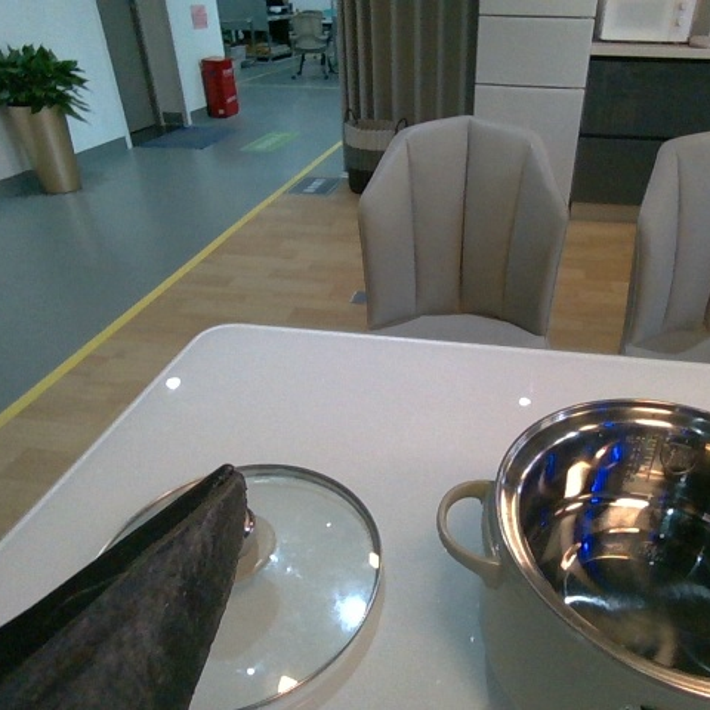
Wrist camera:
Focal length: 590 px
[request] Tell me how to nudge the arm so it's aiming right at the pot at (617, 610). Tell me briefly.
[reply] The offset is 5.2 inches to the right and 12.2 inches down.
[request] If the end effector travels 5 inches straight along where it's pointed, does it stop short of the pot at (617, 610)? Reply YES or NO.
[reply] YES
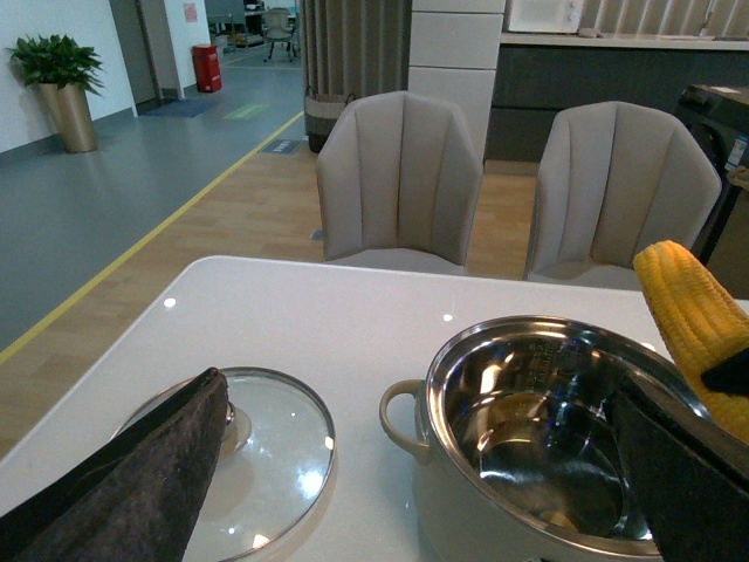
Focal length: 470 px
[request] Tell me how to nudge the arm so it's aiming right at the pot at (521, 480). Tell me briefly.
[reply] The offset is 5.2 inches to the right and 12.1 inches down.
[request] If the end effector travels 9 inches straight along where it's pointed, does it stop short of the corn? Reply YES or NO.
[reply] NO
